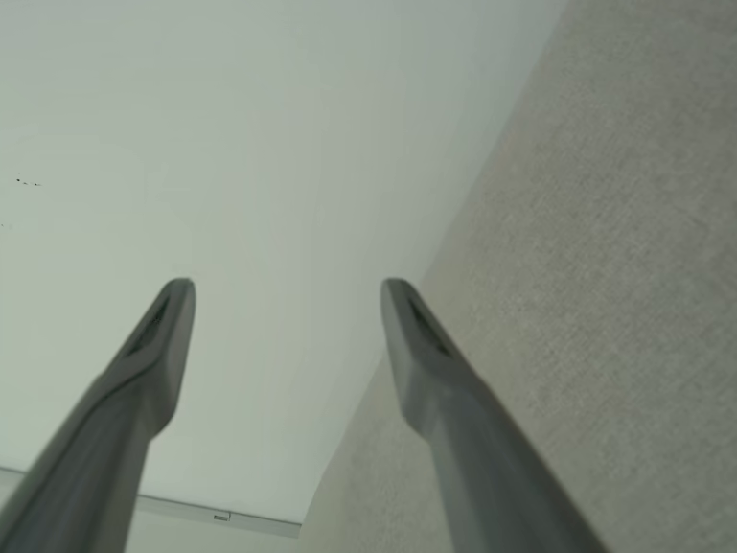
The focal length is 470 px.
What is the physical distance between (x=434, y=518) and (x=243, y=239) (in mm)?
447

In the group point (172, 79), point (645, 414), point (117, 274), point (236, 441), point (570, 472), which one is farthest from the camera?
point (236, 441)

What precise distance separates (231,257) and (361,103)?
0.283 metres

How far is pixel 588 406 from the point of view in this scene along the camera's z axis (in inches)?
9.13

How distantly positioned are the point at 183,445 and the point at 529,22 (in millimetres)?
915

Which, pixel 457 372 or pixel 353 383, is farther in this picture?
pixel 353 383

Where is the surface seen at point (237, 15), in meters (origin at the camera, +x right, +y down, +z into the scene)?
(-0.143, -0.289, 0.492)

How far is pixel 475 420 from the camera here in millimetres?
76

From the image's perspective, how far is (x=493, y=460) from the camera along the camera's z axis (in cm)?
7.1

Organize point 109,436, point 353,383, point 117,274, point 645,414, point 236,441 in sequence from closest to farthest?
1. point 109,436
2. point 645,414
3. point 117,274
4. point 353,383
5. point 236,441

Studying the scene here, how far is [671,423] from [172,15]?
1.840 ft

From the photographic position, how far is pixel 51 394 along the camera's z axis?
823 mm

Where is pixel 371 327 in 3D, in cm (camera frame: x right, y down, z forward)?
(0.3, 7.8, 75.1)

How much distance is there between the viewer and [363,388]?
2.736 feet

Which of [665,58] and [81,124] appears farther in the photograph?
[81,124]

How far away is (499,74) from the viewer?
21.59 inches

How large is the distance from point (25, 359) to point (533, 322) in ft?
2.879

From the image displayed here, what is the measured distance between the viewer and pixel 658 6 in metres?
0.255

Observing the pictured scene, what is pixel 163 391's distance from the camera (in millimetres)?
81

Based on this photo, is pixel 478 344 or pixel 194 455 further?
pixel 194 455

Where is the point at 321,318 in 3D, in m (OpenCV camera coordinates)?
(-0.074, 0.065, 0.738)

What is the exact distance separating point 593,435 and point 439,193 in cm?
44.0

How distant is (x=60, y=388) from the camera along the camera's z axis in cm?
81.4
